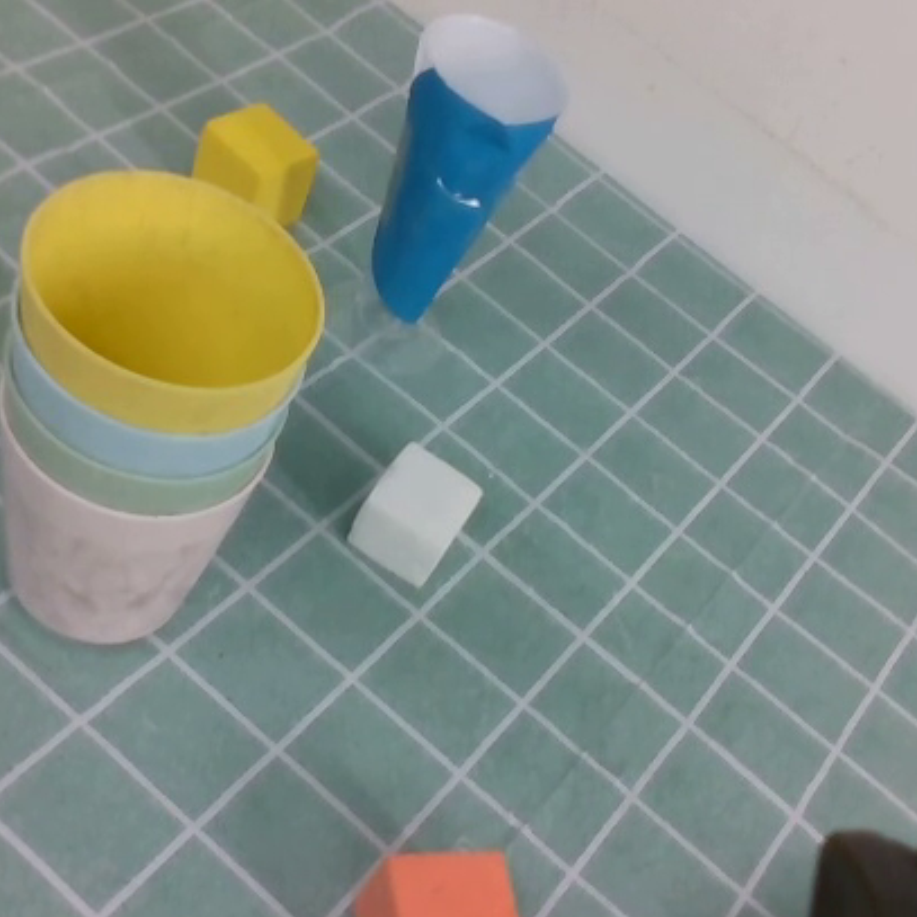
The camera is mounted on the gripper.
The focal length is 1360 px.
### Check which of the white foam cube near column 413, row 510 and the pinkish-white cup near column 107, row 562 is farther from the camera.
the white foam cube

### From where the camera stands, is the narrow blue-and-white paper cone cup near column 463, row 165 or the pale green cup near column 111, row 481 closer?
the pale green cup

### What's the grasp width for the white foam cube near column 413, row 510? No need to be exact.
approx. 34 mm

### Estimate the distance between the camera and the yellow plastic cup near column 174, row 300. No need to be exact.
approx. 396 mm

